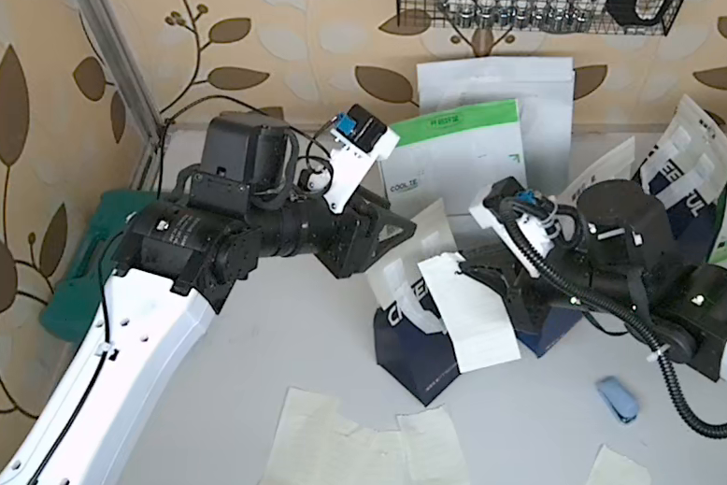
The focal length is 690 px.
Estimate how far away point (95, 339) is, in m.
0.451
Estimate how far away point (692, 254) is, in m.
1.022
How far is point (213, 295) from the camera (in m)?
0.497
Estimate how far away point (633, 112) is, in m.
1.241
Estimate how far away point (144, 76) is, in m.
1.198
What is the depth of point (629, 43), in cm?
111.5
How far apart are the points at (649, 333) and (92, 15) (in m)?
0.953
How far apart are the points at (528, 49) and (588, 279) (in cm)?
61.7
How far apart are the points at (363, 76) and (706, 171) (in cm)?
59.1
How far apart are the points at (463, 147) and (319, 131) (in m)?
0.345
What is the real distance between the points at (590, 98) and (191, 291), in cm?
89.6
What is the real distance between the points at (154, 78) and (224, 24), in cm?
19.2
